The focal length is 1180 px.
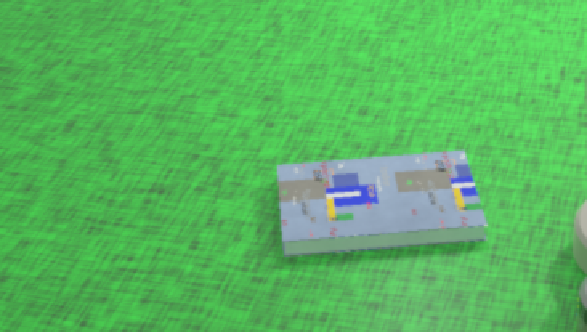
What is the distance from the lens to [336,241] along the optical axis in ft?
3.565

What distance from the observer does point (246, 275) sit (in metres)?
1.072

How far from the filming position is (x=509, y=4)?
59.04 inches

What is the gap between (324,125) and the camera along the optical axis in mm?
1282

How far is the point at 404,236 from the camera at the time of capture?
108.8cm

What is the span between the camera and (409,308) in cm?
101.8

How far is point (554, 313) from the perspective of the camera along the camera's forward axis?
3.284 ft

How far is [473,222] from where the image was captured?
108.8 cm

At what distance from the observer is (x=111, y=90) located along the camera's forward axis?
4.517ft
